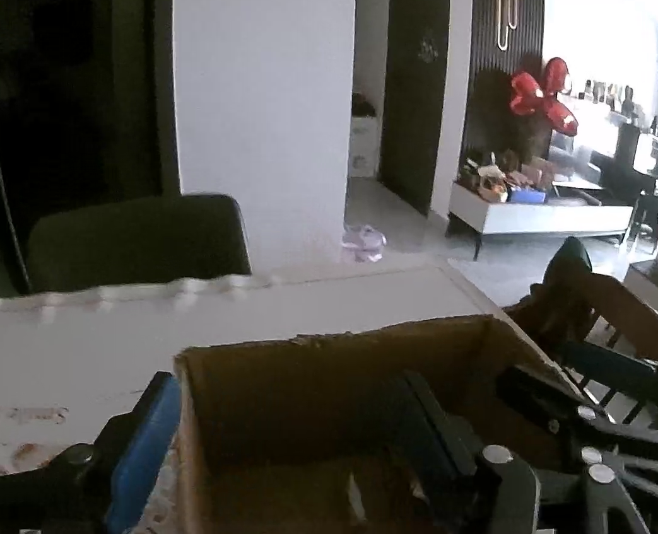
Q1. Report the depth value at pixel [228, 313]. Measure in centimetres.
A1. ~49.9 cm.

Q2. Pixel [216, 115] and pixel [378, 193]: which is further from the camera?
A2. Pixel [378, 193].

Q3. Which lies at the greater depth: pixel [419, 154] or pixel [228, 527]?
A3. Pixel [419, 154].

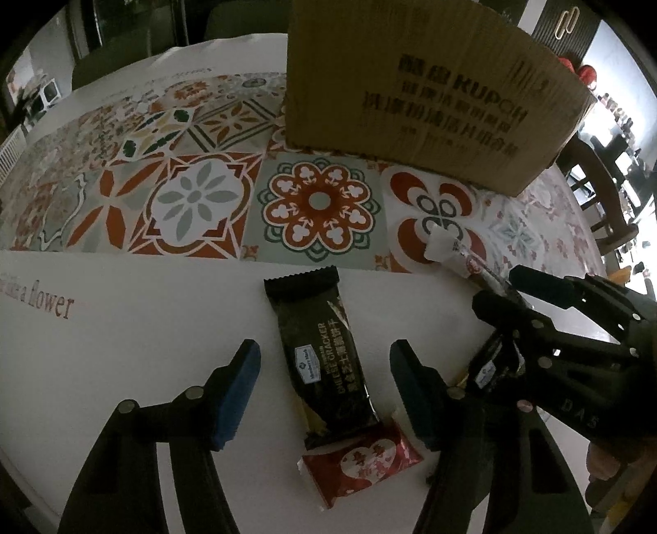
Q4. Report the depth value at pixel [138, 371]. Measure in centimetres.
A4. ~10.8 cm.

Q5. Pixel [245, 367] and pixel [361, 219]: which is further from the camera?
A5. Pixel [361, 219].

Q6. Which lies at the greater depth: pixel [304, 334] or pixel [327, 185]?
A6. Pixel [327, 185].

